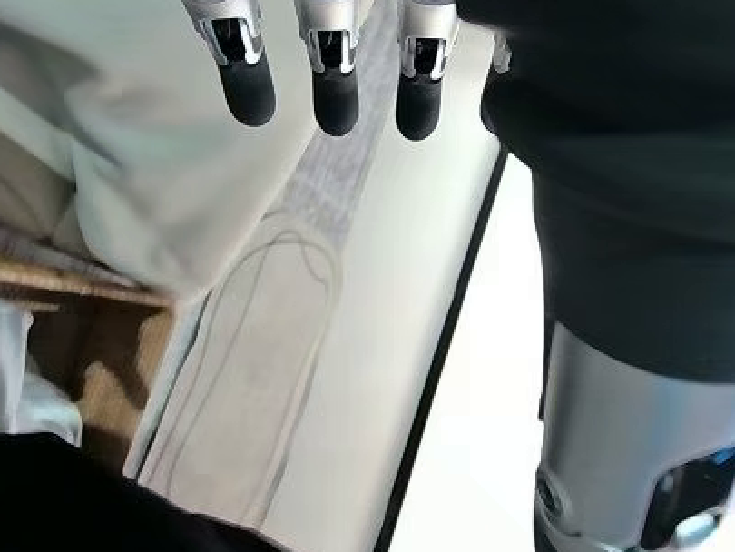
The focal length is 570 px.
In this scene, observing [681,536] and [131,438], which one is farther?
[131,438]

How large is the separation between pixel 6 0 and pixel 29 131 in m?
0.125

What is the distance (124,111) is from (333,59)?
22.1 centimetres

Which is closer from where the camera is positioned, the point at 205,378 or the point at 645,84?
the point at 645,84

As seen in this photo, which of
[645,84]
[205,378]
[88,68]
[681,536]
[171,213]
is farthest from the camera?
[205,378]

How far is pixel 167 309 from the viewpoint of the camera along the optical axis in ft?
1.863

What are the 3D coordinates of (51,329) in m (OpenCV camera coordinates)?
(-0.312, 0.052, 0.564)

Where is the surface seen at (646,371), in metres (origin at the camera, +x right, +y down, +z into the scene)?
(0.030, 0.010, 0.062)

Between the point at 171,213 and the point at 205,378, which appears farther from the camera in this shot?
the point at 205,378

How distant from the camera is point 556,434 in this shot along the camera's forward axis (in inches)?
3.04

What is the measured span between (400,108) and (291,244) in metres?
0.917

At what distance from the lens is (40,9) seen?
265mm

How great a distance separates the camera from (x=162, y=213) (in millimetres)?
436

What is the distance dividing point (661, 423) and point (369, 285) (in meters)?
1.356

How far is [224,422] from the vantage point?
3.374ft

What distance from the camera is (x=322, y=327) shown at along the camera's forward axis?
4.137 ft

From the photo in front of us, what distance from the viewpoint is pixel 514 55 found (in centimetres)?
6.5

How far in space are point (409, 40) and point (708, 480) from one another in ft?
0.384

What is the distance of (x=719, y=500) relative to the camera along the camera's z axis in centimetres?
7.3

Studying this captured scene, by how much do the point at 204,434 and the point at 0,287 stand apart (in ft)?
1.909

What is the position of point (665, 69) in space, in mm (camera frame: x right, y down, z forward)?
(27, -19, 51)

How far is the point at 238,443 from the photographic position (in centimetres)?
108.6

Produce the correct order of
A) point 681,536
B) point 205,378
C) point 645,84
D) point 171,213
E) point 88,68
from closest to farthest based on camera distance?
point 645,84, point 681,536, point 88,68, point 171,213, point 205,378
